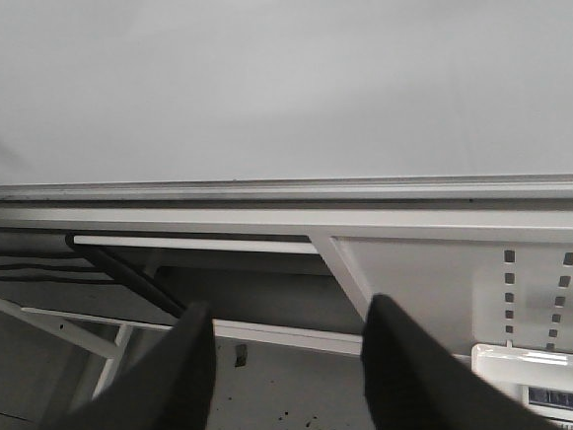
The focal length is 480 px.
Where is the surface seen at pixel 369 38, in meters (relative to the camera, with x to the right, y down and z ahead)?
(0.038, -0.080, 0.218)

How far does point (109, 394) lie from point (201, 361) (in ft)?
0.083

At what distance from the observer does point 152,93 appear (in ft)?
0.936

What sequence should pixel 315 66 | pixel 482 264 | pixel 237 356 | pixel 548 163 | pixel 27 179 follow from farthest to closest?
pixel 237 356
pixel 27 179
pixel 482 264
pixel 548 163
pixel 315 66

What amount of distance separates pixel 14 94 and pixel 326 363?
3.174 feet

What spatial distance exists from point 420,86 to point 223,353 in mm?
1125

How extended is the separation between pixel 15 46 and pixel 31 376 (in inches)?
43.50

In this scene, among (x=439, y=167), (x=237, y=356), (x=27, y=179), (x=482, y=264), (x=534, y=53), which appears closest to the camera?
(x=534, y=53)

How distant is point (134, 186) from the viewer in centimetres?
39.3

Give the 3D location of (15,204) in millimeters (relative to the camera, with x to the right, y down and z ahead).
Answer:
(-279, -11, 504)

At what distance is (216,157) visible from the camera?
0.330 metres

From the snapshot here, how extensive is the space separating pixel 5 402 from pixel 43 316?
0.787 ft

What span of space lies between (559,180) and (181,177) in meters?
0.250

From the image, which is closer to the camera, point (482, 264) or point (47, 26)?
point (47, 26)

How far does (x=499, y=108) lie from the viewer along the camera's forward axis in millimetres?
236

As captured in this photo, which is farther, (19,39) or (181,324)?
(19,39)

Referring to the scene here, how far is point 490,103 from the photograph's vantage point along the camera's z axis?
23.4 centimetres

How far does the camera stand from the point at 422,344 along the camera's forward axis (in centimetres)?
9.0

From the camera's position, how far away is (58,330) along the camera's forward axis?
109.7 cm

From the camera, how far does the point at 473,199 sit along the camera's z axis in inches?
12.56

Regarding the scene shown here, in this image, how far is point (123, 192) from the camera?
1.312ft

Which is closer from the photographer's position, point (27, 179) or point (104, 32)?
point (104, 32)

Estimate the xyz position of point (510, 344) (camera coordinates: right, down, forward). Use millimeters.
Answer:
(251, 145, 547)
